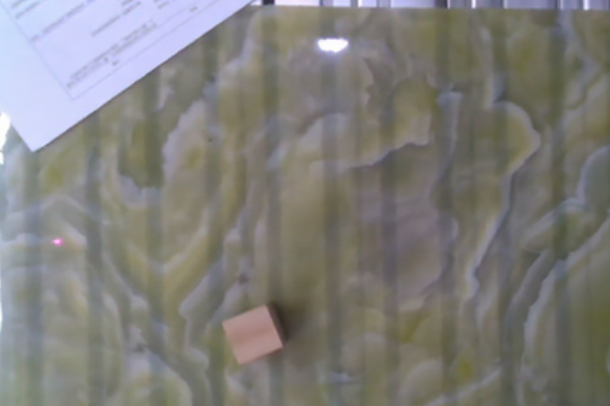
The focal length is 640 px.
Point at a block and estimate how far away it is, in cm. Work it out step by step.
Location: (254, 334)
Opposite edges: (229, 344), (278, 324)
Apparent size = √((278 − 229)² + (344 − 324)²) = 53 px
Physical size ≈ 3.3 cm
Distance = focal length × physical size / apparent size = 640 × 3.3 / 53 = 39.8 cm
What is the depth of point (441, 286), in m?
0.445
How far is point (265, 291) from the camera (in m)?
0.439
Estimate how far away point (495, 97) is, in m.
0.450
